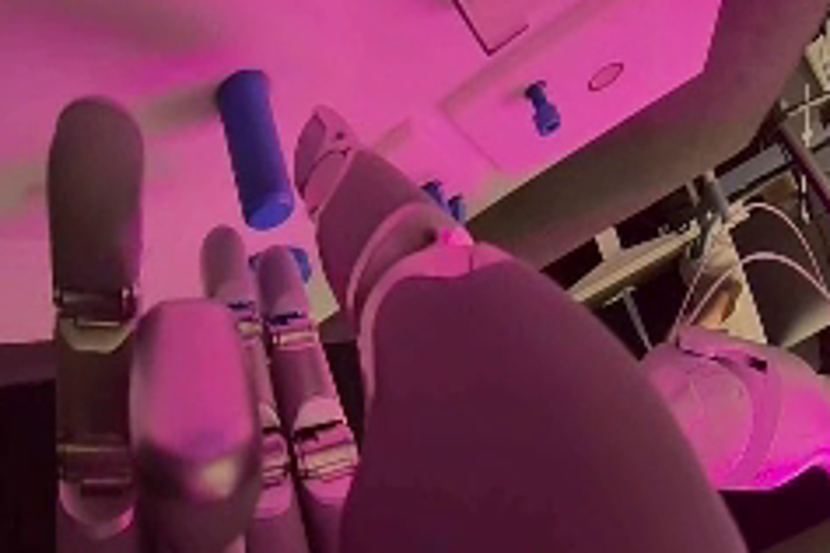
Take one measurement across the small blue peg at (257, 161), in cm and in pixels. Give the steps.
Real span ≈ 4.6 cm
Opposite edges: (237, 71), (272, 228)
Span in the image = √((272 − 237)² + (228 − 71)²) = 161 px
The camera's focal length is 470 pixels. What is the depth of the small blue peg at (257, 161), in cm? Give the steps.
Distance = focal length × real span / span in the image = 470 × 4.6 / 161 = 13.4 cm
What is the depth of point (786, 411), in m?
0.339
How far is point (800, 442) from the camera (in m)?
0.345
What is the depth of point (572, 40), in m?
0.189
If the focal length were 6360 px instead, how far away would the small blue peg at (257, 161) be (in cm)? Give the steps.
Distance = focal length × real span / span in the image = 6360 × 4.6 / 161 = 181.7 cm
